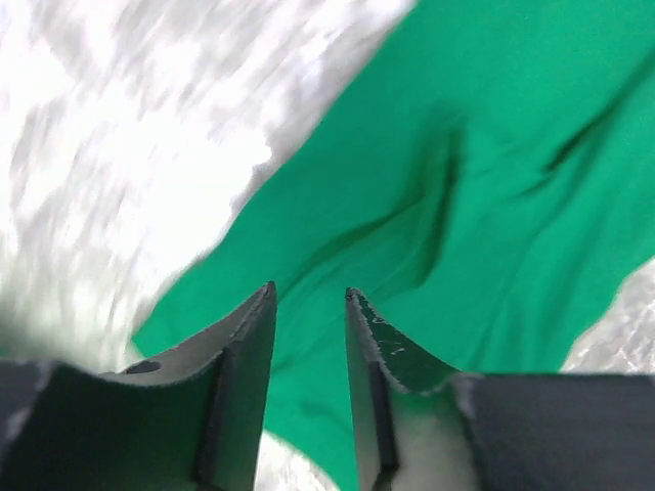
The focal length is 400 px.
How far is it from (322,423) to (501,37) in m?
0.248

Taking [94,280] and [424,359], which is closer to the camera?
[424,359]

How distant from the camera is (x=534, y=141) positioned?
0.728ft

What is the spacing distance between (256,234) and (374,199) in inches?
2.68

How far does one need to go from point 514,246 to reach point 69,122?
25.3cm

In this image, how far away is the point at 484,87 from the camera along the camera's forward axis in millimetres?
213

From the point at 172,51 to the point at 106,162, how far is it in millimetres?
66

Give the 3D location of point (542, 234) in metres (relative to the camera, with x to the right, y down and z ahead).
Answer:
(0.128, -0.008, 0.236)

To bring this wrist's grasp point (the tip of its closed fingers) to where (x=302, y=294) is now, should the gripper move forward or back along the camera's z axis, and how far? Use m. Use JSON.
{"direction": "forward", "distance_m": 0.081}

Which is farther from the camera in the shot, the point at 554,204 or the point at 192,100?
the point at 554,204

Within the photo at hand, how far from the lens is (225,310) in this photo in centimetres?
23.2

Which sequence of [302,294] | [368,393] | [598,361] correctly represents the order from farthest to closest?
[598,361] > [302,294] > [368,393]

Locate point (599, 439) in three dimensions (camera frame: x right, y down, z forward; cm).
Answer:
(2.1, 1.5, 3.0)

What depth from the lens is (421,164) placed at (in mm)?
220

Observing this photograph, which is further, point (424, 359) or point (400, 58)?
point (400, 58)

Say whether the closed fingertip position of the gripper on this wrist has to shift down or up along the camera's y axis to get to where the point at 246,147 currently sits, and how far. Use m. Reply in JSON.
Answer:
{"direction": "up", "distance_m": 0.071}

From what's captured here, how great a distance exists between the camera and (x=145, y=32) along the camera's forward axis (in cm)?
19.5

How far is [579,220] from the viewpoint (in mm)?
236

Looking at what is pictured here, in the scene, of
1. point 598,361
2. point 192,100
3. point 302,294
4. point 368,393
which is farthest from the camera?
point 598,361

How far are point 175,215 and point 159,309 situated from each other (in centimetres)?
5.6

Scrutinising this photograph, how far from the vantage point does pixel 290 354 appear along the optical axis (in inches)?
9.40

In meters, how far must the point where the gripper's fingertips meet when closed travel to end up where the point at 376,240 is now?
0.089

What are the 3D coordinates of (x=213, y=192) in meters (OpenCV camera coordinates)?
(-0.061, -0.030, 0.218)

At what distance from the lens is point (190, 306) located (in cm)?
22.9

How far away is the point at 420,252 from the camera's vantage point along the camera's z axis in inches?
9.16

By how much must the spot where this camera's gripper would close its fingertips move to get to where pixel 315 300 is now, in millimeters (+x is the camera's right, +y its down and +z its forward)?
(0, 12, 83)
